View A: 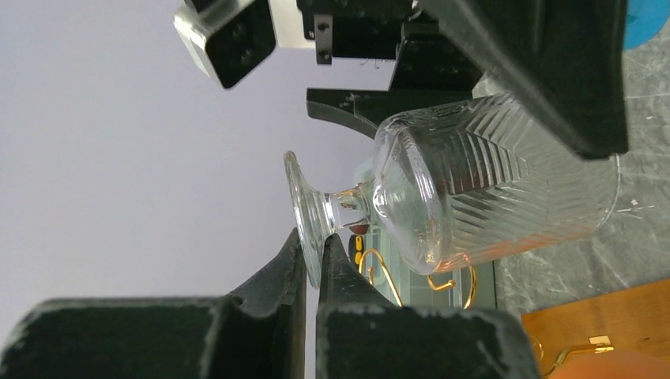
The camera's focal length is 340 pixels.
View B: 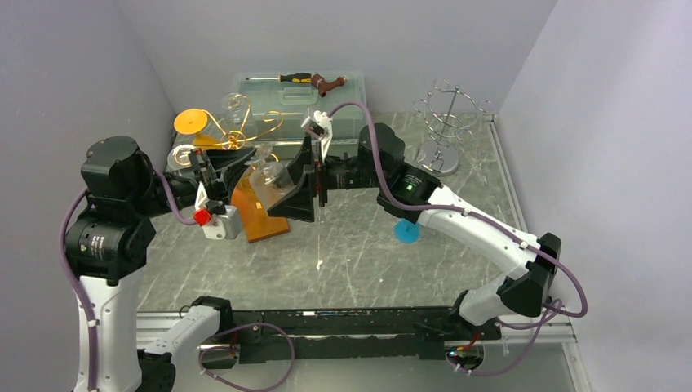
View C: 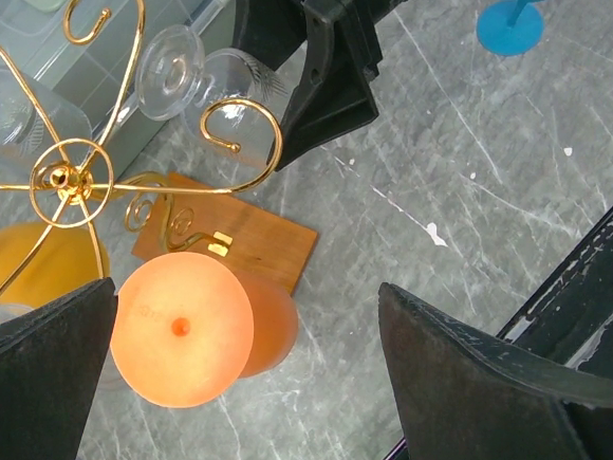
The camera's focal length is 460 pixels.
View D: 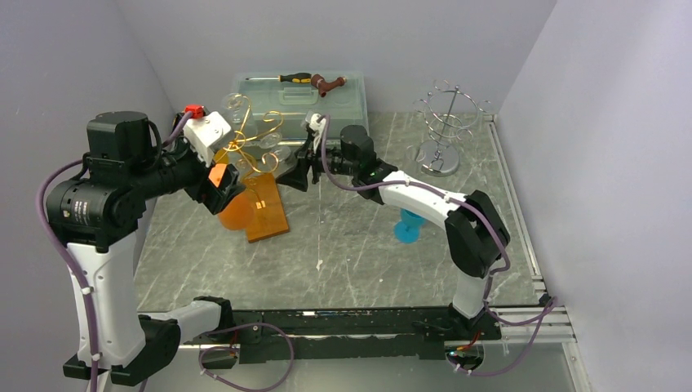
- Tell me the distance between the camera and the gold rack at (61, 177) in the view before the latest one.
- 26.0 cm
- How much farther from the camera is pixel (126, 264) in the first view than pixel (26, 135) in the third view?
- 32.8 cm
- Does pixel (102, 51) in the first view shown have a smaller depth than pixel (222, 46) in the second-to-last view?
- no
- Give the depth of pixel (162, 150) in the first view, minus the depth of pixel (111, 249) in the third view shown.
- 9.1 cm
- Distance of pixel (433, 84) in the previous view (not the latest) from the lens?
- 58.5 cm
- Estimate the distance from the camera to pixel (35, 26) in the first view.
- 65.8 cm
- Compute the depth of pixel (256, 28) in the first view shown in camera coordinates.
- 17.5 cm
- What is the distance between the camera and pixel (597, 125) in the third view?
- 55.2 cm
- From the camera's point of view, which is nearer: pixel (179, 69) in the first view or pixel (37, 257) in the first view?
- pixel (37, 257) in the first view
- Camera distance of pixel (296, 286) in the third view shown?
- 55.5 cm
